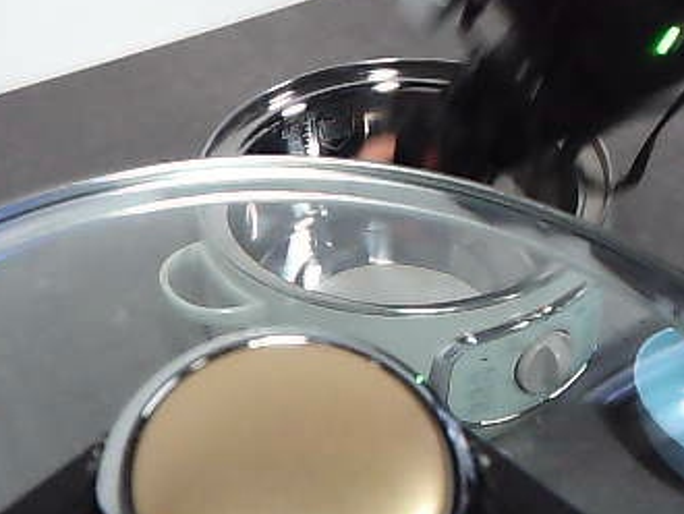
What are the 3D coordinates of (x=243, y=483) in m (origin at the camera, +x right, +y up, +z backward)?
(-0.010, -0.023, -0.096)

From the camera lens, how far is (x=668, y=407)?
532 mm

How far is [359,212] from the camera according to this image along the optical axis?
0.611 ft

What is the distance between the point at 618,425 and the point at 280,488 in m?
0.510

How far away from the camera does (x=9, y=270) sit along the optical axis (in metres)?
0.170

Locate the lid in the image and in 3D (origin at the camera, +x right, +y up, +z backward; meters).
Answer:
(23, 334), at (-0.059, -0.014, -0.171)

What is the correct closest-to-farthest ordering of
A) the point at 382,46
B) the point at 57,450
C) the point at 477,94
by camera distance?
the point at 57,450 → the point at 477,94 → the point at 382,46

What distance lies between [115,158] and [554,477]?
0.463 meters

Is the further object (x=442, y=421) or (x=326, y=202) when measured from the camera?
(x=326, y=202)

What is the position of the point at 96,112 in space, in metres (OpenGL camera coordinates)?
(-0.228, 0.134, -0.865)

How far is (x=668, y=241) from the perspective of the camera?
692mm

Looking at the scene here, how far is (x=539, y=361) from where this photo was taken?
48.6 centimetres

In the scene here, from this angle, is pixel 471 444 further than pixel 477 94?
No

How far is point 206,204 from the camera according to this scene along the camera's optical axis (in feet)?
0.601

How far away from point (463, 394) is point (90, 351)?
326 millimetres

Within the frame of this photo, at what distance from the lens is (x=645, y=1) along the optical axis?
40.9cm

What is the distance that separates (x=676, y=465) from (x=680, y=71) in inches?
8.69

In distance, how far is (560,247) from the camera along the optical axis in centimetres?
17.5
